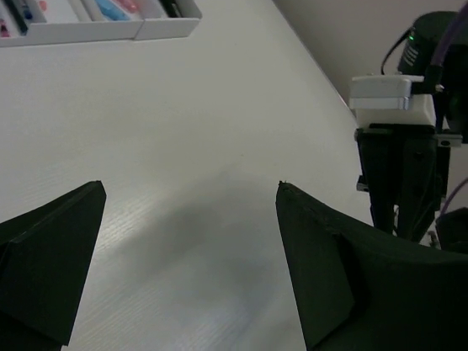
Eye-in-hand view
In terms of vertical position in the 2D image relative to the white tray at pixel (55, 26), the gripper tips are further down.
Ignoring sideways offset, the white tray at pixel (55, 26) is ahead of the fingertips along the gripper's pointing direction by 0.299 m.
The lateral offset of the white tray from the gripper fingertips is 0.172 m to the left.
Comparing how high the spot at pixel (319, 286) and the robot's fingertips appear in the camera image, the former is lower.
